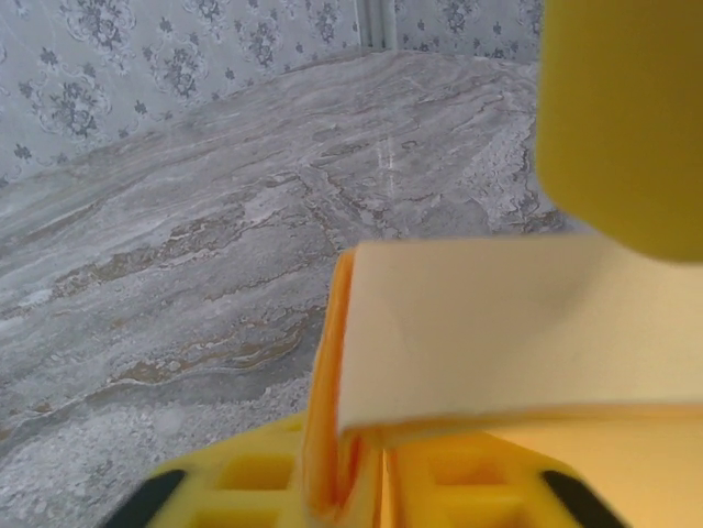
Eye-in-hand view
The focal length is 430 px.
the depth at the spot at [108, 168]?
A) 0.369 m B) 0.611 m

A) 0.369 m

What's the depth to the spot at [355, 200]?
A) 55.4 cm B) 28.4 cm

B) 28.4 cm

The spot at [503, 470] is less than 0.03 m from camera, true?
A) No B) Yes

A) No

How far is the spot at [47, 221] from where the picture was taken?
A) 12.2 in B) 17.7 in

A) 12.2 in

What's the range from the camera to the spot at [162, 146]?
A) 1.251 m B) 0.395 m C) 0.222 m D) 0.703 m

B) 0.395 m

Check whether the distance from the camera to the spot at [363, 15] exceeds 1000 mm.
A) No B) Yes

A) No

